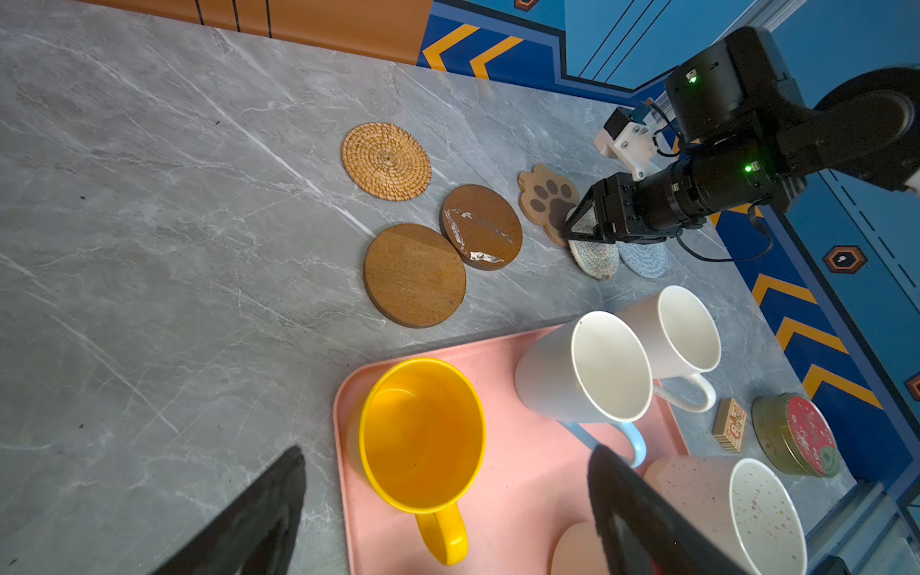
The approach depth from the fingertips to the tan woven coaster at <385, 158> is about 13.6 inches.
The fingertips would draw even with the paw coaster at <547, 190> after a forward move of 16.5 inches.
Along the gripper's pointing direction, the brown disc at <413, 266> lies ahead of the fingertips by 9.8 inches.
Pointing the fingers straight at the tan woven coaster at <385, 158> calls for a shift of 2.8 inches to the left and 1.5 inches up.
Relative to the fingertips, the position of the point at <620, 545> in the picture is lower.
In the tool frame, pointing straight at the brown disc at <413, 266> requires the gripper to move down.
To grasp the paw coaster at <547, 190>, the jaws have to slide right.
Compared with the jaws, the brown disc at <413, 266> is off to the left.
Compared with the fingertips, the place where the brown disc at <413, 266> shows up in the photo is higher.
